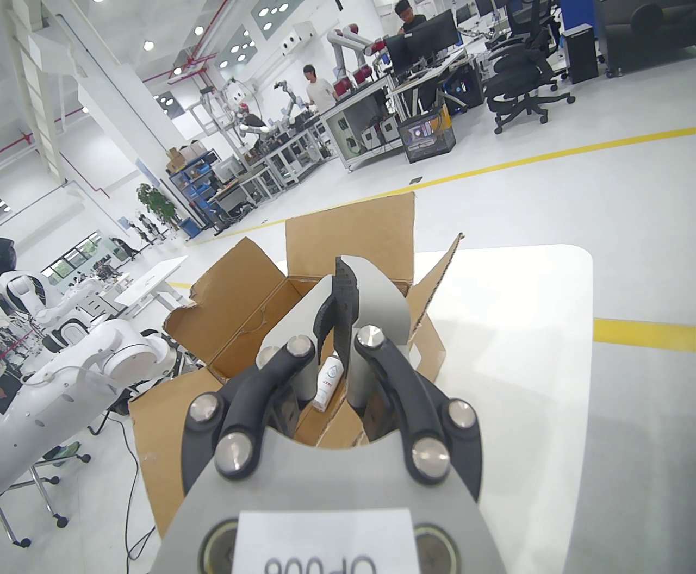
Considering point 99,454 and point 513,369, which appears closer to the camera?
point 513,369

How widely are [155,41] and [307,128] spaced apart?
428.0 cm

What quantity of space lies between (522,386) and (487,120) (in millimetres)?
3364

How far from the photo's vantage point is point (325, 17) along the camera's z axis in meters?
4.801

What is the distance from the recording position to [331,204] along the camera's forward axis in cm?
332.7

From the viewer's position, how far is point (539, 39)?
6.709 ft

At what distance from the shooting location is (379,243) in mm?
373

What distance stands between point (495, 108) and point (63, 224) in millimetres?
8402

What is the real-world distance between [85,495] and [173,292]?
1449 millimetres

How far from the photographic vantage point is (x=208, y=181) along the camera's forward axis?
571.6 centimetres

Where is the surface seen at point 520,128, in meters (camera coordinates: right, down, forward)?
(1.688, -1.364, 2.267)

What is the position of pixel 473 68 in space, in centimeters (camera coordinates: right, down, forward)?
(171.5, -259.6, 305.8)

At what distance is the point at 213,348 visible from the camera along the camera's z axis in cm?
45.8

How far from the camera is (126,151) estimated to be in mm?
5266

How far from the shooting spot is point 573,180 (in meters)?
1.440

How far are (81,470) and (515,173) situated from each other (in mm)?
3747

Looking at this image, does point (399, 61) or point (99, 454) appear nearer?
point (99, 454)

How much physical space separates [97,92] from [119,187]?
220.2cm

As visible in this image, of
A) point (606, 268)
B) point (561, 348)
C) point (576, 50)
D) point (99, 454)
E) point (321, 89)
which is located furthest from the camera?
point (321, 89)

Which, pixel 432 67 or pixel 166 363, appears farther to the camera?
pixel 432 67

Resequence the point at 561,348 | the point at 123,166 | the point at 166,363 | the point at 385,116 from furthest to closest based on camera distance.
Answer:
the point at 123,166 → the point at 385,116 → the point at 166,363 → the point at 561,348

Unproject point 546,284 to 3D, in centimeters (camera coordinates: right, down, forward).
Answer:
(34.5, 1.4, 41.1)

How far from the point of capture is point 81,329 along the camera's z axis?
178.9 cm
